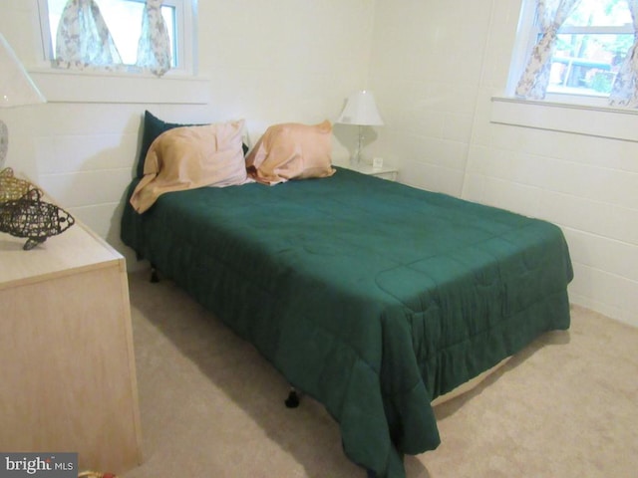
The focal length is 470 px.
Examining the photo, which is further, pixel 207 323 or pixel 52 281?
pixel 207 323

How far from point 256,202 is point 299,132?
2.61 feet

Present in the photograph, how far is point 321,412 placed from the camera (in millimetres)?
1819

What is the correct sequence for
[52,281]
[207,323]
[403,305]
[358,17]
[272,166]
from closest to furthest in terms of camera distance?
[52,281], [403,305], [207,323], [272,166], [358,17]

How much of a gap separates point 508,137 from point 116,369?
8.42 feet

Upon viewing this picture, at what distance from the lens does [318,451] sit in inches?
64.2

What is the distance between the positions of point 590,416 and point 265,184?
1.95m

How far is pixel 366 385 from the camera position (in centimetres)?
139

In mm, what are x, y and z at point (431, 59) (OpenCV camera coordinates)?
(780, -1252, 3266)

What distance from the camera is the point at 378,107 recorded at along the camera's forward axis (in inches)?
145

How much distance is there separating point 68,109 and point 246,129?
108 cm

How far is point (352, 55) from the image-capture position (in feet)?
11.7

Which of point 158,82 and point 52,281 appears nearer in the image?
point 52,281

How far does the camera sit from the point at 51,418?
1298mm

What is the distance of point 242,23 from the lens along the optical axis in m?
2.90

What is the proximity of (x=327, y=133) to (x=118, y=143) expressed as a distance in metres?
1.28

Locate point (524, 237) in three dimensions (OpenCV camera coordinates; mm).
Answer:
(930, -7, 2121)

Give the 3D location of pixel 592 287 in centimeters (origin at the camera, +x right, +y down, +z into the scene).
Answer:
(159, 28, 273)

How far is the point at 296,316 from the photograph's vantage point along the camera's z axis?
163 centimetres

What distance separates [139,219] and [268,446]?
4.83 feet

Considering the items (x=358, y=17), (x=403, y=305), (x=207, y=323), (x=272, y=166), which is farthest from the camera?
(x=358, y=17)

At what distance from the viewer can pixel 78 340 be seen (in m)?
1.29

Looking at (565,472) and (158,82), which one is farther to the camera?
(158,82)
